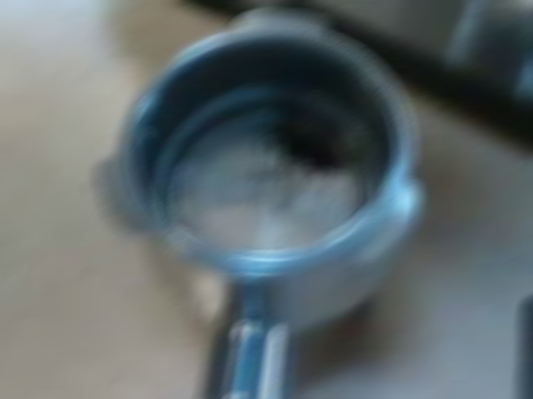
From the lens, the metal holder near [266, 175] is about 24.2 cm away.
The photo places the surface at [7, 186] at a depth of 30.2 cm.
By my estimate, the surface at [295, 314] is 22.8 cm from the camera.
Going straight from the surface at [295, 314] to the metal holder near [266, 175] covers 3.3 cm.
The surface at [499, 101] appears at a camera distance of 28.5 cm.
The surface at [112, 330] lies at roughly 27.3 cm from the camera.
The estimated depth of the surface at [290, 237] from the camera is 23.4 cm.
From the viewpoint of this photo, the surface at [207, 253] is 21.4 cm away.
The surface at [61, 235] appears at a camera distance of 29.1 cm.
